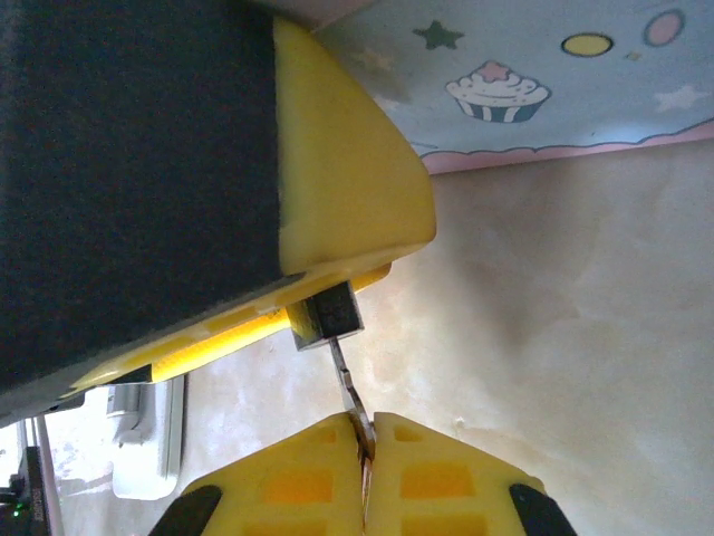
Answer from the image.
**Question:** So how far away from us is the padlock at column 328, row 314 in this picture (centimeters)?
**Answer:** 7

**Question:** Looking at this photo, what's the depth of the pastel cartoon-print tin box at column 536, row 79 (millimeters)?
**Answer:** 69

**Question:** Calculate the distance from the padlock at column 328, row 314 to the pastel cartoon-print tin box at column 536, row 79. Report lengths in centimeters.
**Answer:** 5

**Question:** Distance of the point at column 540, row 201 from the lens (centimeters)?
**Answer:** 10

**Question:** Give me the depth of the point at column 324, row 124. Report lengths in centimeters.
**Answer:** 6

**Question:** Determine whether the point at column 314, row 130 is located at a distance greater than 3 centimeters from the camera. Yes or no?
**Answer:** Yes

